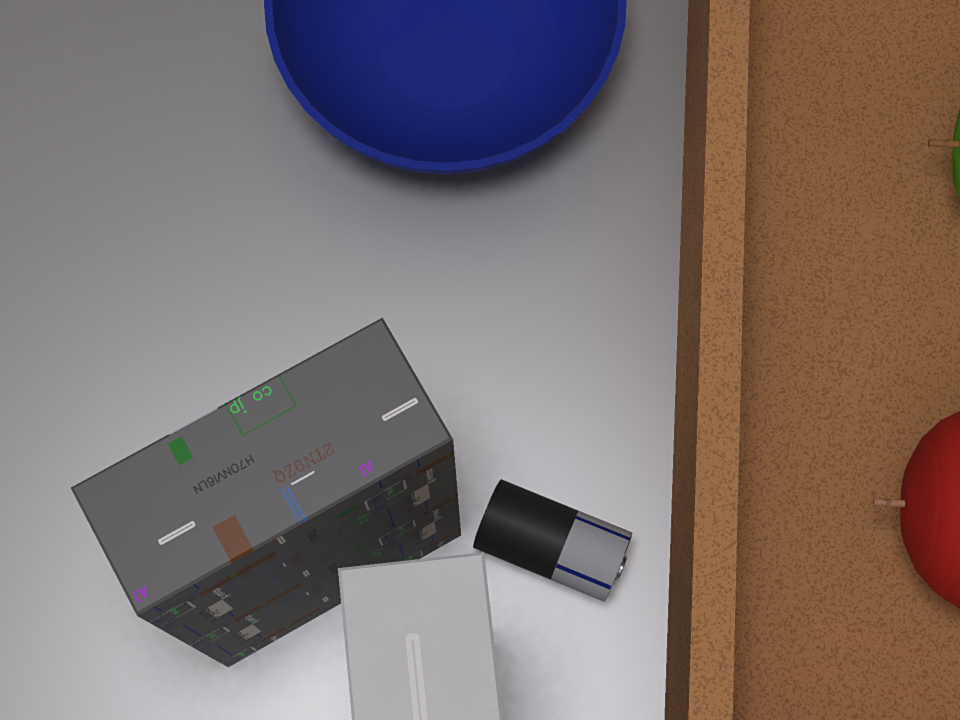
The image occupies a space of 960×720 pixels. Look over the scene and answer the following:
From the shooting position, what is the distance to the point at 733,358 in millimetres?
561

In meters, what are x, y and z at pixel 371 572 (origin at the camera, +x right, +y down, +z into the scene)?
(-0.027, 0.052, 0.432)

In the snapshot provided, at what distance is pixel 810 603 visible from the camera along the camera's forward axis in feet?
2.01

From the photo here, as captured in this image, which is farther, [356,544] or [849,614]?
[849,614]

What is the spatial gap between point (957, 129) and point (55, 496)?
0.35 meters

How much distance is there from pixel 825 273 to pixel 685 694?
0.589 ft

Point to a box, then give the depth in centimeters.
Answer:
[279,498], 45.8 centimeters

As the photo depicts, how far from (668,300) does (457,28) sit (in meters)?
0.13

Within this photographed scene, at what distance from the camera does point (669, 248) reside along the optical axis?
0.65 metres

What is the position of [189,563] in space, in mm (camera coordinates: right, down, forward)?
(-75, 53, 453)

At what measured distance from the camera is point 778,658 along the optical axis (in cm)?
60.9

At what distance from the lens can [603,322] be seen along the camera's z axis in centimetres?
64.3

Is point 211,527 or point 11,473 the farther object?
point 11,473

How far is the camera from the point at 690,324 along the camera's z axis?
0.59 m

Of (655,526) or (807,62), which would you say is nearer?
(655,526)

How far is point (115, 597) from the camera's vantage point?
61.9 centimetres

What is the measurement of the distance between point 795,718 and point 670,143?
0.711 ft

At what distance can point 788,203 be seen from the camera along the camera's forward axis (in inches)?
25.61
